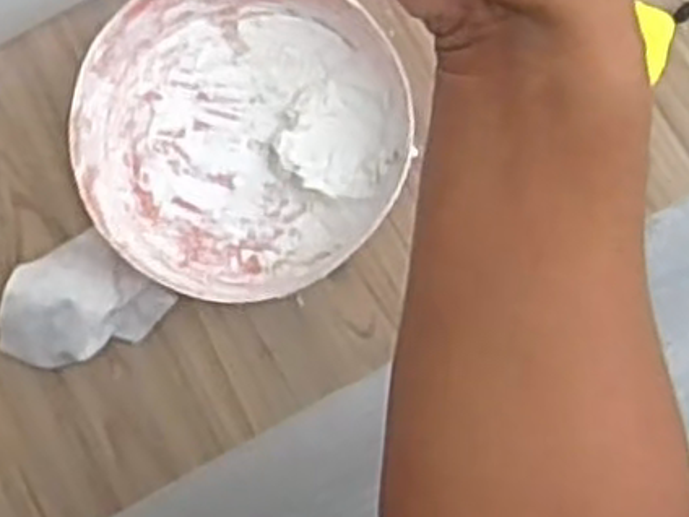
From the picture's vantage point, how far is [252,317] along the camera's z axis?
0.72 meters

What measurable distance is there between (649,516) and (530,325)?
0.08m

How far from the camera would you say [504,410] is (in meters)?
0.34

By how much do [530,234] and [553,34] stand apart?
0.06m

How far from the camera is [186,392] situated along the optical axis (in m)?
0.72

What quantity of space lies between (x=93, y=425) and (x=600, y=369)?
1.508 ft

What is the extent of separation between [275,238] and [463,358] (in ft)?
1.29

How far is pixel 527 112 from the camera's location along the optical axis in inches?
11.95

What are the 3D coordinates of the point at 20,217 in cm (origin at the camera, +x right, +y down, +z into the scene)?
(-20.9, -2.8, 74.2)

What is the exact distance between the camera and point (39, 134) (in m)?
0.75

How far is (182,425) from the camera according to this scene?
2.371 ft

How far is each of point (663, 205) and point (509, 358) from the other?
0.40 m

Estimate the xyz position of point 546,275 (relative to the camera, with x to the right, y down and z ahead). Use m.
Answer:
(0.059, 0.005, 0.323)

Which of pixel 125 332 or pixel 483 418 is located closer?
pixel 483 418

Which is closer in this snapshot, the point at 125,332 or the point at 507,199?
the point at 507,199

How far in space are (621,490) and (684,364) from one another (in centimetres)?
37.6

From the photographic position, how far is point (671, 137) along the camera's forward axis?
0.70 metres

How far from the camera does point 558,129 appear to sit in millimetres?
302

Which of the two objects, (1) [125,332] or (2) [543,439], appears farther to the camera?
(1) [125,332]

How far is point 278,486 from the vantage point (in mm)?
696

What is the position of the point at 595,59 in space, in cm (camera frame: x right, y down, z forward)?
(6.7, -5.3, 28.6)
